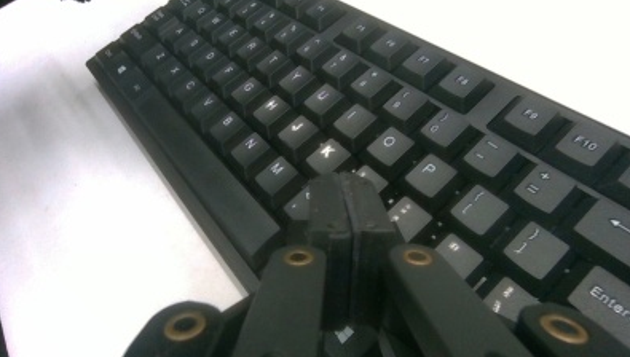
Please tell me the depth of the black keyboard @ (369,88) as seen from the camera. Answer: 5.8 inches
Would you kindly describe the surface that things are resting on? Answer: A plain white surface
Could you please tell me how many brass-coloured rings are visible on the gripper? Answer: Four
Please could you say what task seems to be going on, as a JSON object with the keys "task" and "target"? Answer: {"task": "reaching over or pressing keys", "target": "black keyboard"}
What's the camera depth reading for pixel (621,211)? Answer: 4.1 inches
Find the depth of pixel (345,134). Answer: 5.4 inches
